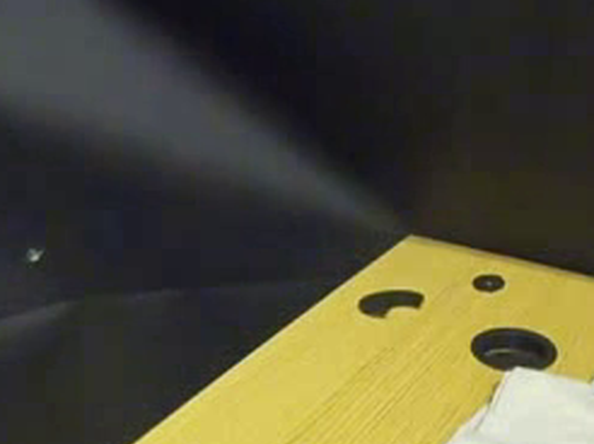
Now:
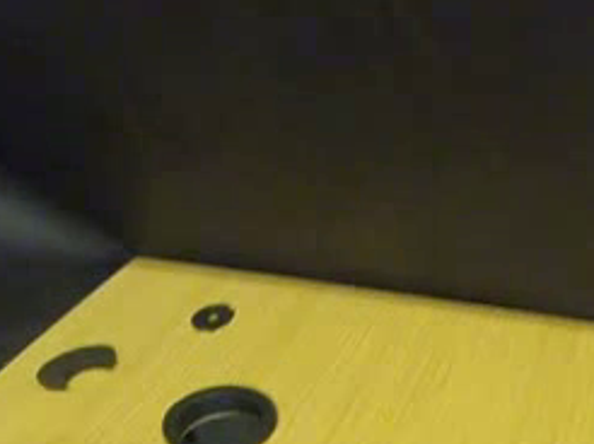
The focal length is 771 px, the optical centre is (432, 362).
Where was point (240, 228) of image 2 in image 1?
[508, 220]
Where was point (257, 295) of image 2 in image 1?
[519, 272]
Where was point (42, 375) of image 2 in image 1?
[362, 305]
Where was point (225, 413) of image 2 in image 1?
[511, 349]
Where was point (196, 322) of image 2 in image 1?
[476, 285]
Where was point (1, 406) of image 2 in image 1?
[329, 323]
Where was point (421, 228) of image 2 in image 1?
out of view
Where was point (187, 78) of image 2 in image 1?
[526, 106]
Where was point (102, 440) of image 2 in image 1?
[423, 352]
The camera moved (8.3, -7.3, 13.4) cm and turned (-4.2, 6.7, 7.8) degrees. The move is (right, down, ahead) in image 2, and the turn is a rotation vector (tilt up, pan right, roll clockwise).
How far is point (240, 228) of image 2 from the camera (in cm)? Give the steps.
Match in image 1: (508, 220)
Lens distortion: too large to triangulate
Estimated depth ≈ 37.1 cm
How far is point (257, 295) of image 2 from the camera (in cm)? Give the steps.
Match in image 1: (519, 272)
Lens distortion: too large to triangulate
Estimated depth ≈ 41.4 cm
